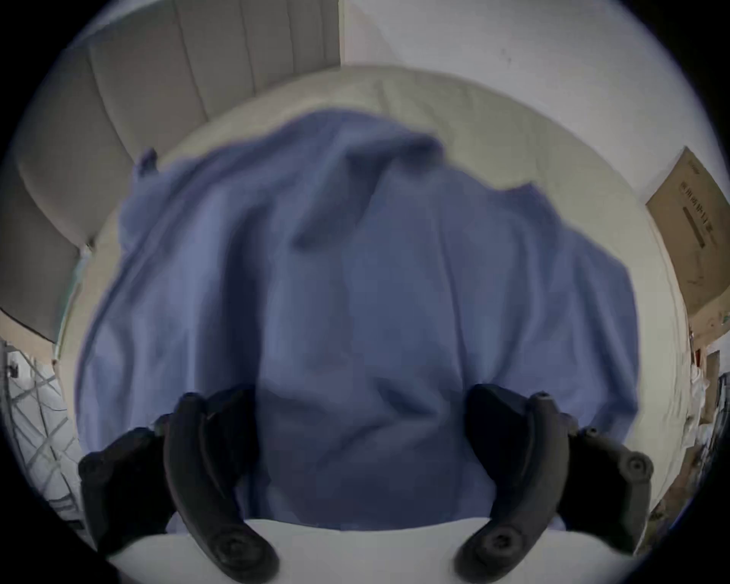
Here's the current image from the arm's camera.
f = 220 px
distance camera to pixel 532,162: 0.176m.
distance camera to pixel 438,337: 0.128m.
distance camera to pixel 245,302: 0.129m.
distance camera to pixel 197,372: 0.103m.
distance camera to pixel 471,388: 0.121m.
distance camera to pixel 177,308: 0.121m.
